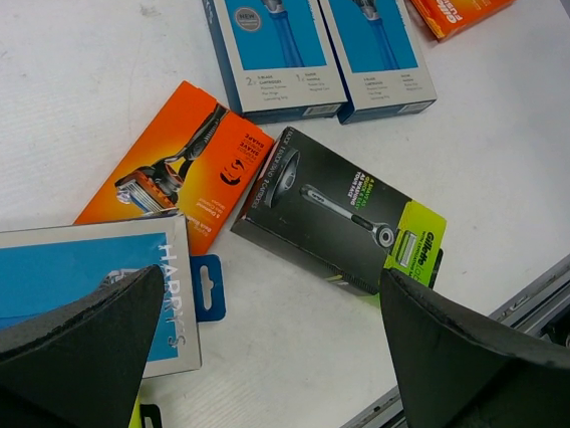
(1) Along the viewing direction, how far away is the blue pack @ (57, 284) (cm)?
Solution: 26.4 centimetres
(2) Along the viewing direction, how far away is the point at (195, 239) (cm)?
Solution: 33.0 centimetres
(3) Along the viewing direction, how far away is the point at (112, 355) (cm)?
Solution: 10.4 centimetres
